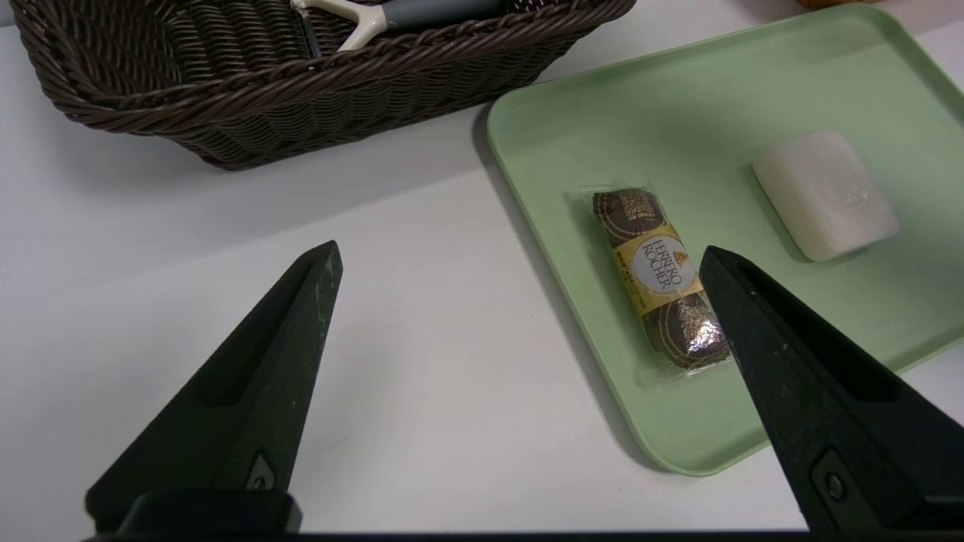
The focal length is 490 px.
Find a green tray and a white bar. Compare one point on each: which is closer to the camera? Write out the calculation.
Green tray: pixel (677, 98), depth ~ 36.7 cm
White bar: pixel (826, 194), depth ~ 31.4 cm
Compare the depths: 31.4 < 36.7
Answer: white bar
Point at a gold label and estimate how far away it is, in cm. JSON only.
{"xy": [658, 275], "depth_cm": 27.4}
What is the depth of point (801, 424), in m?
0.08
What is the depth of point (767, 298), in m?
0.10
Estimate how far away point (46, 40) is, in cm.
20.4
